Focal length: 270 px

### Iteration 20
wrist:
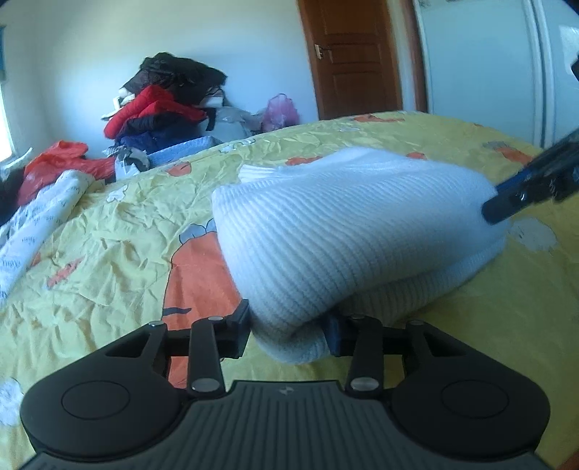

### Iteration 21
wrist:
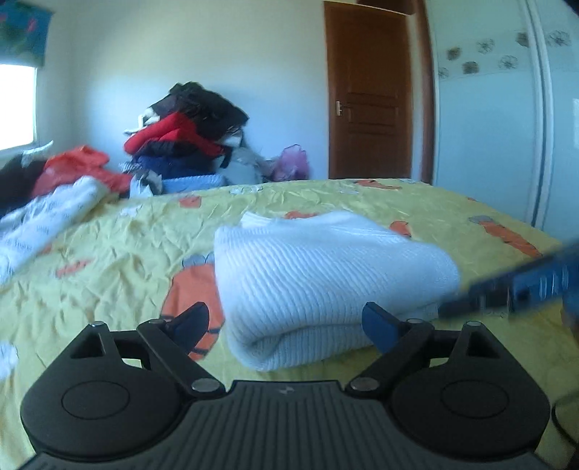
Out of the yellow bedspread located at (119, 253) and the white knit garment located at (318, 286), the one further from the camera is the yellow bedspread.
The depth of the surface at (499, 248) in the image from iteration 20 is 18 centimetres.
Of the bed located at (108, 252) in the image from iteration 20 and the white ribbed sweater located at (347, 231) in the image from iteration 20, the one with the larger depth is the bed.
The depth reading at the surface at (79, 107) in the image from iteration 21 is 193 centimetres.
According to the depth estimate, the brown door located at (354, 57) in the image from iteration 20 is 202 centimetres from the camera.
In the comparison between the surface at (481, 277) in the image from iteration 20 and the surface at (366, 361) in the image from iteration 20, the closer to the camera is the surface at (366, 361) in the image from iteration 20.
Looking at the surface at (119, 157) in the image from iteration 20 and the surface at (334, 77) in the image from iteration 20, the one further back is the surface at (334, 77) in the image from iteration 20.
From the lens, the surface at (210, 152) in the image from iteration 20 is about 70 centimetres away.
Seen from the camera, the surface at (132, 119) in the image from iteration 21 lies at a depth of 209 centimetres.
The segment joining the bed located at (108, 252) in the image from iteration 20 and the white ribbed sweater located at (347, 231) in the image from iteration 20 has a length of 32 centimetres.
